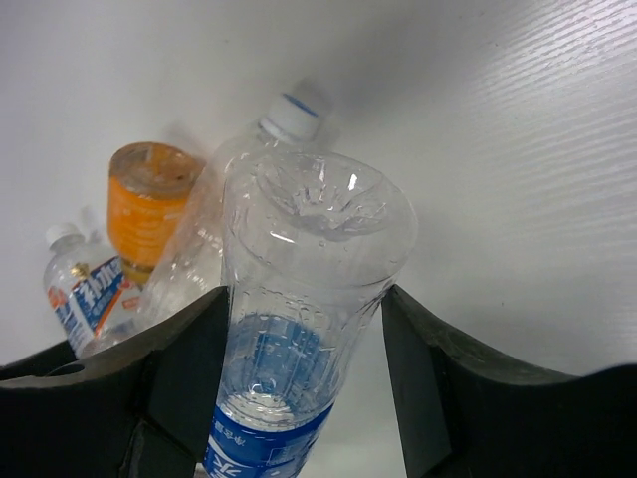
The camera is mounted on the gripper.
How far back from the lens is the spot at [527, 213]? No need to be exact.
0.19 meters
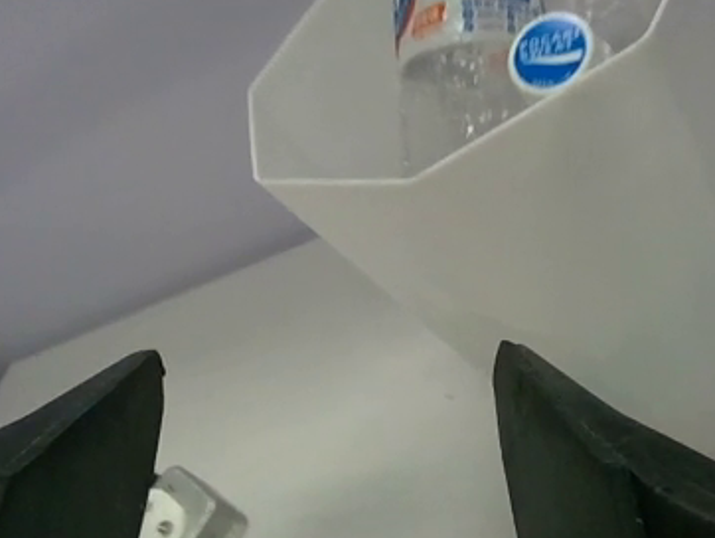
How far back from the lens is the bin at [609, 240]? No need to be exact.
0.29 meters
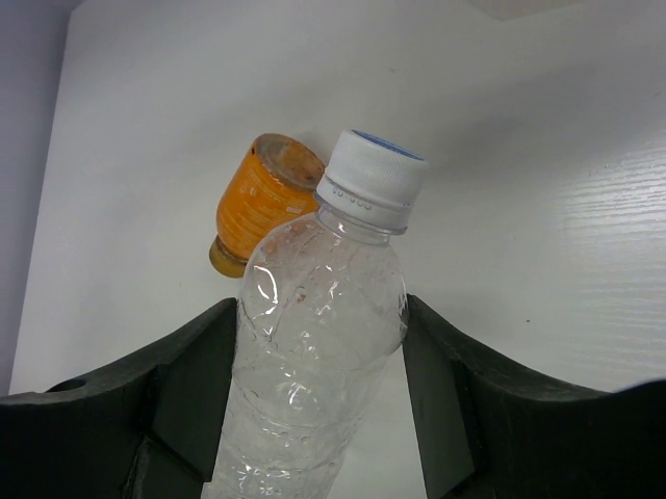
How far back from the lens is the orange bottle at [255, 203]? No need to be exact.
0.28 meters
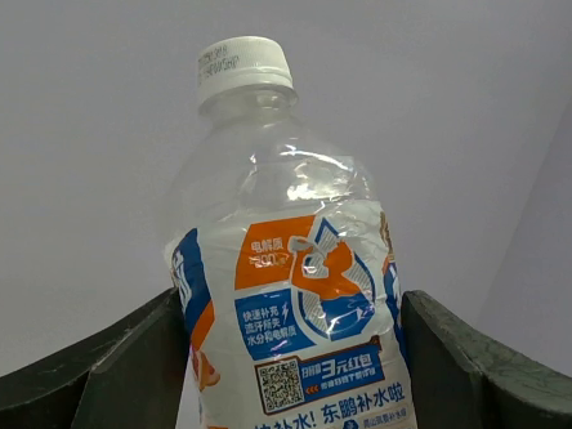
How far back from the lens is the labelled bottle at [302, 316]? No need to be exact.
0.12 meters
